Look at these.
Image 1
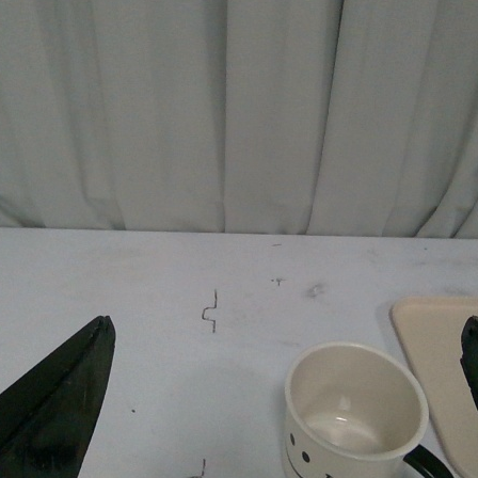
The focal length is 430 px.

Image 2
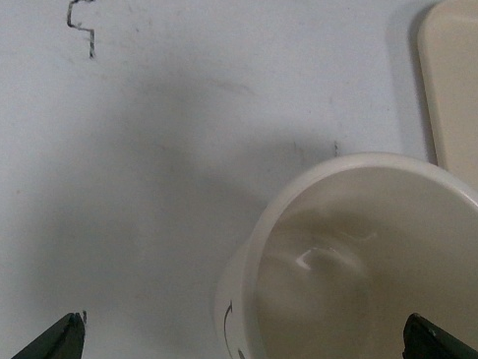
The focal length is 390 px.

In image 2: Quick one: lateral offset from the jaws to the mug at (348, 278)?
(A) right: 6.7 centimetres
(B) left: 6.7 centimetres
A
